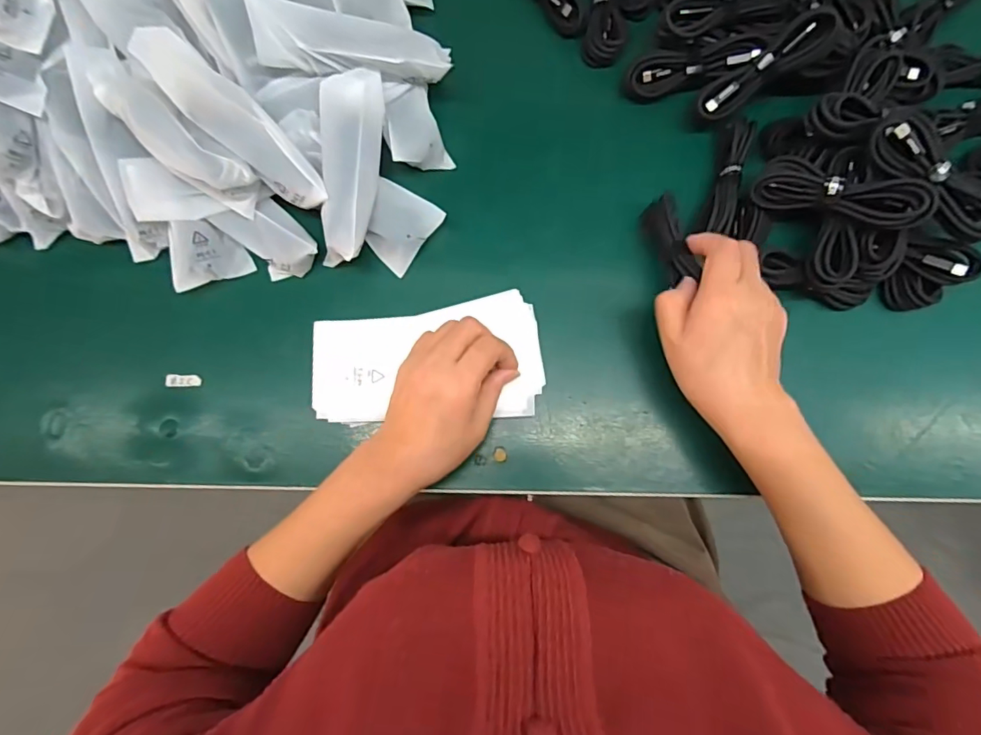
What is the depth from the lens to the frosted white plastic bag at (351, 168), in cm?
38.8
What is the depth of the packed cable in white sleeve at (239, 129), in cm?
36.2
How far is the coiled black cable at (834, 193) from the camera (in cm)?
35.8
